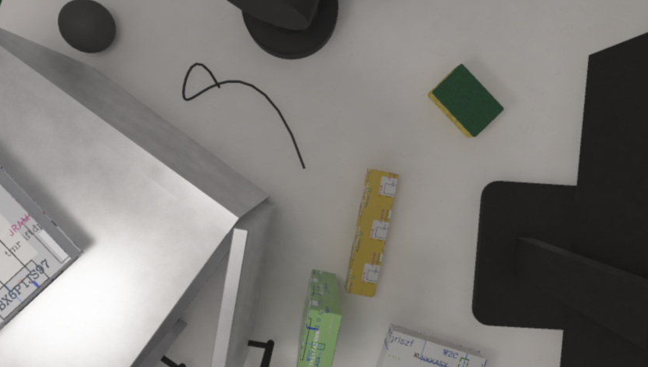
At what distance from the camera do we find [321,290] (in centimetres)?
56.8

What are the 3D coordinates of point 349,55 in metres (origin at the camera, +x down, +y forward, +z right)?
(-0.189, 0.656, 0.038)

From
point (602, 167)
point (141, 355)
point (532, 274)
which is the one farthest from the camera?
point (141, 355)

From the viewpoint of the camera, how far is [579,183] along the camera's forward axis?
557mm

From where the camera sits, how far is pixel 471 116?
2.069ft

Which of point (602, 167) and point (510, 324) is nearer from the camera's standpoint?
point (602, 167)

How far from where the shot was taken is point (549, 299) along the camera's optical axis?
0.67 meters

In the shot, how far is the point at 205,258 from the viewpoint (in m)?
0.40

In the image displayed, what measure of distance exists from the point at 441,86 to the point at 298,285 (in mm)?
359

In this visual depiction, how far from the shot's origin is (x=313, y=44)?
0.62 metres

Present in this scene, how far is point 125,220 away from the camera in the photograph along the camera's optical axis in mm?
398

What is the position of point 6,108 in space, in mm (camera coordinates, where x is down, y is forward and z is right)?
(-66, 392, -281)

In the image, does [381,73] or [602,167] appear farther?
[381,73]

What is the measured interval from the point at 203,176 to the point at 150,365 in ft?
0.81

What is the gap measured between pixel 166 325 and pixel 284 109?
36.5 cm

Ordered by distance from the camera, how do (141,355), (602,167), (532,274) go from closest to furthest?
(602,167) → (532,274) → (141,355)

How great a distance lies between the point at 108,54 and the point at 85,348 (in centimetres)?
43.2

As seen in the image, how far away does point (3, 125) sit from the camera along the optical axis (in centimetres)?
39.2

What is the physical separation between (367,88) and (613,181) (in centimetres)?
33.7

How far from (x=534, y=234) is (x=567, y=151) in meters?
0.14

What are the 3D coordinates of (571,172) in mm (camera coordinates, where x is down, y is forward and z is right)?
(-17, 670, 374)

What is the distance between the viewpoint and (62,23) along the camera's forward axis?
58.2 centimetres
